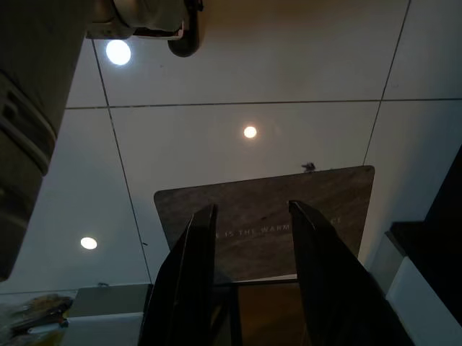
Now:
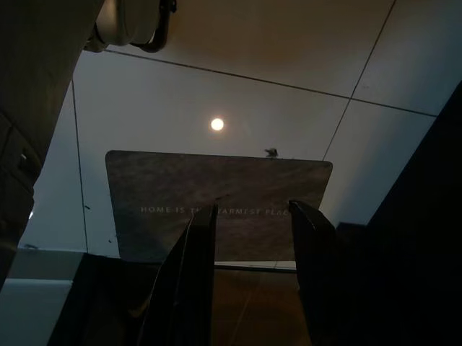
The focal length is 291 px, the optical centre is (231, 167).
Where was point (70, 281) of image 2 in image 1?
[141, 313]
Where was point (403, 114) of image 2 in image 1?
[443, 104]
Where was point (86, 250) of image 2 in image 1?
[150, 281]
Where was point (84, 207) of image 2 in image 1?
[142, 244]
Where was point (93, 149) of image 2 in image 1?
[142, 192]
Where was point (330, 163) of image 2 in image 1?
[372, 167]
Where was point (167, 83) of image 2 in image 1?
[198, 123]
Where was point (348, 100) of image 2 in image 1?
[379, 102]
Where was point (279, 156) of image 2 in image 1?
[316, 169]
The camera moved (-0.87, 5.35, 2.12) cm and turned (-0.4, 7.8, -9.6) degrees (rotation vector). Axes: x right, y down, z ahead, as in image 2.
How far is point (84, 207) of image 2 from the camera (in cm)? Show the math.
Same point in image 1: (142, 244)
Lens distortion: small
With the camera's turn undone = (142, 244) rotated by (0.4, -7.8, 9.6) degrees = (84, 226)
Disparity in y = 226 - 207 = 19 px
Pixels from centre = 226 - 167 = 59 px
Depth = (focal length * move down - pixels from centre * move ahead) / disparity = (291 * 5.35 - 59 * 2.12) / 19 = (1556.85 - 125.08) / 19 = 1431.77 / 19 = 75.4 cm
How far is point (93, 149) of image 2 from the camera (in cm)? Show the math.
Same point in image 1: (142, 192)
Lens distortion: small
With the camera's turn undone = (142, 192) rotated by (0.4, -7.8, 9.6) degrees = (94, 172)
Disparity in y = 172 - 149 = 23 px
Pixels from centre = 172 - 167 = 5 px
Depth = (focal length * move down - pixels from centre * move ahead) / disparity = (291 * 5.35 - 5 * 2.12) / 23 = (1556.85 - 10.6) / 23 = 1546.25 / 23 = 67.2 cm
